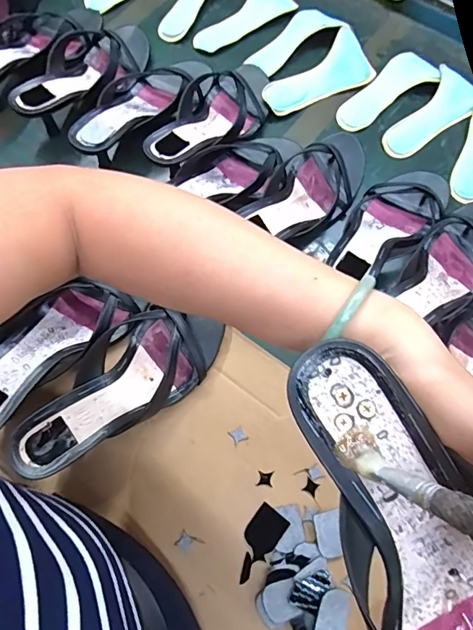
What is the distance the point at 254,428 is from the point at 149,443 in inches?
4.13

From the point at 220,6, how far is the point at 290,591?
31.87 inches

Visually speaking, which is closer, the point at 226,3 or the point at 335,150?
the point at 335,150

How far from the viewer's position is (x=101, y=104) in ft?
1.832

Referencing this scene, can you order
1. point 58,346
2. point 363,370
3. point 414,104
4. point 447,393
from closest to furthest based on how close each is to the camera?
point 447,393 → point 363,370 → point 58,346 → point 414,104

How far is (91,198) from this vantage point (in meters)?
0.248

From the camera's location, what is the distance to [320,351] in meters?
0.231

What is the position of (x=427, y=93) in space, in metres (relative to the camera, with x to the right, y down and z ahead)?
(0.276, -0.320, 0.629)

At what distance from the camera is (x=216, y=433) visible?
1.417 ft

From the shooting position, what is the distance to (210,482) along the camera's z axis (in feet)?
1.371

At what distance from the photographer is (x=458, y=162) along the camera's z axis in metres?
0.589

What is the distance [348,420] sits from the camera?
0.748 ft

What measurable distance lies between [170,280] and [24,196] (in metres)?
0.090

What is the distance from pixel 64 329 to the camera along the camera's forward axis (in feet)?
1.482

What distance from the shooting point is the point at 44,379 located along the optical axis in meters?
0.404

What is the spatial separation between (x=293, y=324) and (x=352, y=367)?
0.039 m

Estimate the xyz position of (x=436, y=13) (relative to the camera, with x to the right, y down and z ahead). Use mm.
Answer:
(319, -481, 695)

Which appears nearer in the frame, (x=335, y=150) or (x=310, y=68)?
(x=335, y=150)

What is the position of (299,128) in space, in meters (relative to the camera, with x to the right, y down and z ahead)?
(0.089, -0.262, 0.613)

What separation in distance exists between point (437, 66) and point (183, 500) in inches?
26.80

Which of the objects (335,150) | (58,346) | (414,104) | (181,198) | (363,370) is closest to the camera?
(363,370)

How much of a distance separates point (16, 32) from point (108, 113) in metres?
0.226

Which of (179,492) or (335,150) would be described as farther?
(335,150)
